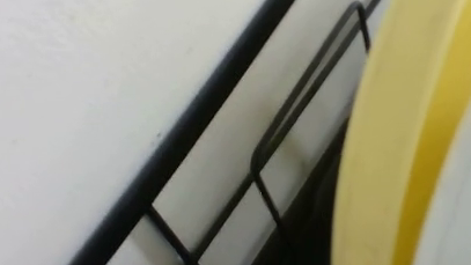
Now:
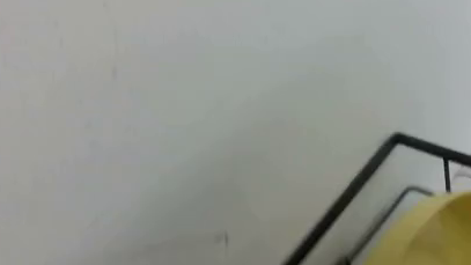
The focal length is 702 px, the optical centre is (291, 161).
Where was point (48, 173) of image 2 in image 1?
out of view
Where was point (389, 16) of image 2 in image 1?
out of view
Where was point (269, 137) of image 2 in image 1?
out of view
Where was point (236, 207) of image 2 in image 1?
out of view
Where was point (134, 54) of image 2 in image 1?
out of view
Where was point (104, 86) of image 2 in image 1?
out of view
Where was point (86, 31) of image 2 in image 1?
out of view
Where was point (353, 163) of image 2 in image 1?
out of view
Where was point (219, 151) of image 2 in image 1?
out of view
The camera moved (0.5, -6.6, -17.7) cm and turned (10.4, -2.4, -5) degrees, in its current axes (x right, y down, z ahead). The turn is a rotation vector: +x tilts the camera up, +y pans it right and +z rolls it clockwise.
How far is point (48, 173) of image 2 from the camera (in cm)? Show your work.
In image 1: out of view, so can't triangulate
Estimated depth ≈ 26.4 cm
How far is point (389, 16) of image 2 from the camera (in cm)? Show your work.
In image 1: out of view, so can't triangulate
Estimated depth ≈ 40.3 cm
